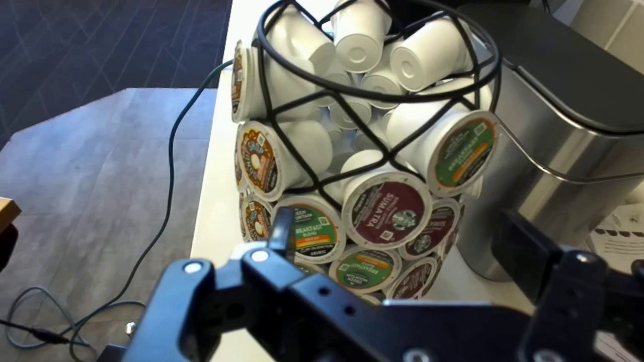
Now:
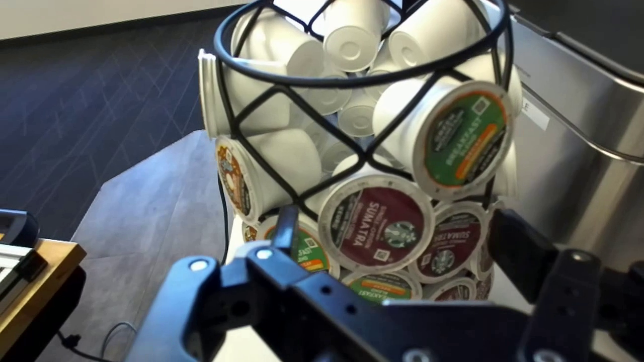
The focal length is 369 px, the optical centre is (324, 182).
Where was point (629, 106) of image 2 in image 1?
[564, 135]
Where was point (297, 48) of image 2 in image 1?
[317, 48]
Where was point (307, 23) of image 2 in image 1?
[318, 21]
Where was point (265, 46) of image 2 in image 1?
[287, 40]
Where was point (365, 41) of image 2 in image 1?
[372, 49]
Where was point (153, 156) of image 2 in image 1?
[78, 109]
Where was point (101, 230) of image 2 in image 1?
[11, 185]
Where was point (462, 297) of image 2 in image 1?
[425, 273]
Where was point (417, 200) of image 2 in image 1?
[422, 195]
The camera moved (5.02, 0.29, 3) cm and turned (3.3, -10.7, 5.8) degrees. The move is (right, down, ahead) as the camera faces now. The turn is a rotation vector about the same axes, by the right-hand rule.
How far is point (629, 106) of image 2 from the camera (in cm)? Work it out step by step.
In image 1: (564, 135)
Lens distortion: small
Corrected for the turn = (564, 135) rotated by (-3.3, 10.7, -5.8) degrees = (668, 119)
Disparity in x = 668 - 629 = 39 px
Pixels from centre = 668 - 324 = 344 px
Depth = (focal length × move right - pixels from centre × move ahead) / disparity = (369 × 5.02 - 344 × 3) / 39 = (1852.38 - 1032) / 39 = 820.38 / 39 = 21.0 cm
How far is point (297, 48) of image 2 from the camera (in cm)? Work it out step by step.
In image 1: (317, 48)
Lens distortion: small
Corrected for the turn = (317, 48) rotated by (-3.3, 10.7, -5.8) degrees = (373, 68)
Disparity in x = 373 - 297 = 76 px
Pixels from centre = 373 - 324 = 49 px
Depth = (focal length × move right - pixels from centre × move ahead) / disparity = (369 × 5.02 - 49 × 3) / 76 = (1852.38 - 147) / 76 = 1705.38 / 76 = 22.4 cm
